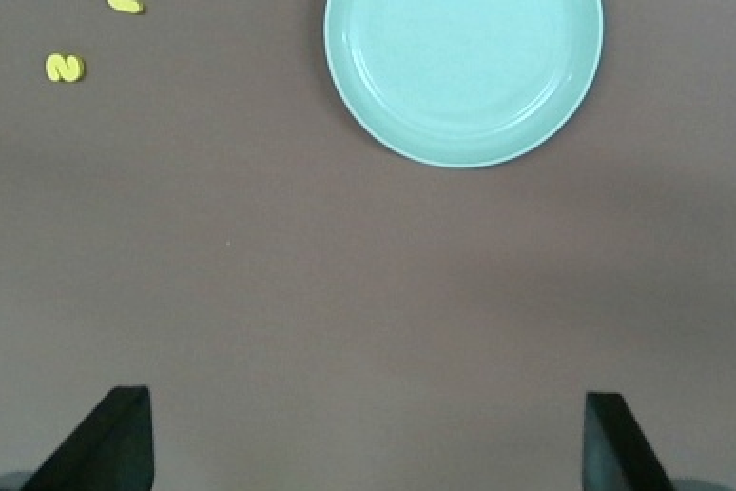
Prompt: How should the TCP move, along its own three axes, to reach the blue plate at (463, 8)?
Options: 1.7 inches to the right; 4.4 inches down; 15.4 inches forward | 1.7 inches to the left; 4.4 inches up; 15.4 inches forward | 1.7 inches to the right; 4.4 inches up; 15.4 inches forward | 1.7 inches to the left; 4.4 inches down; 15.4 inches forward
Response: 1.7 inches to the right; 4.4 inches up; 15.4 inches forward

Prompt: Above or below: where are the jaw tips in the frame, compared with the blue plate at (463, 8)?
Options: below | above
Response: below

